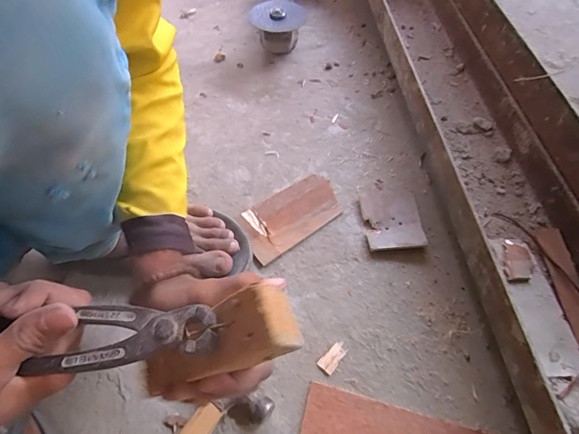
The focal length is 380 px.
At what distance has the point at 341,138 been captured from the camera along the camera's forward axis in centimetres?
61.6

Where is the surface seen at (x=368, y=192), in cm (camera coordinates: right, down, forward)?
(11.4, -3.6, 55.1)

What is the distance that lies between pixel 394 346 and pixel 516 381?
0.390ft

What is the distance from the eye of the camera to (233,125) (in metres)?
0.634

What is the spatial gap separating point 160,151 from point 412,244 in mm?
328

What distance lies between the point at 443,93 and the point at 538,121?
6.25 inches

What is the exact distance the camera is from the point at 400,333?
17.33 inches

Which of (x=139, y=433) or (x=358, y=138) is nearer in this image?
(x=139, y=433)

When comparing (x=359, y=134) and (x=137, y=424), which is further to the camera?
(x=359, y=134)

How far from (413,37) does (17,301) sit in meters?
0.708

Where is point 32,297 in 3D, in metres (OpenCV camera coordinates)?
(-0.153, 0.048, 0.226)

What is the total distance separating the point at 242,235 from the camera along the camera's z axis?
49.6 centimetres

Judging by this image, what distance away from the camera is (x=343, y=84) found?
0.684m

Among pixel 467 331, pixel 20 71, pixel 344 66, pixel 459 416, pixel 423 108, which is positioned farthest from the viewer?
pixel 344 66

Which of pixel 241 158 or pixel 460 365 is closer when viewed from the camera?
pixel 460 365

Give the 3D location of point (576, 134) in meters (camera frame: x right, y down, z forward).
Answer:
(0.323, -0.093, 0.430)

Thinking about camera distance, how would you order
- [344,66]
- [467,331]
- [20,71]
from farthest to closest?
[344,66] → [467,331] → [20,71]

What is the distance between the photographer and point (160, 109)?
1.077 feet

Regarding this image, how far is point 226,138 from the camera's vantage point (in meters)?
0.620

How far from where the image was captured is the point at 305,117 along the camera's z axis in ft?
2.093

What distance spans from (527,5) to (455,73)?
0.126m

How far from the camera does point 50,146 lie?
0.563ft

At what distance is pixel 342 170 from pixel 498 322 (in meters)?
0.290
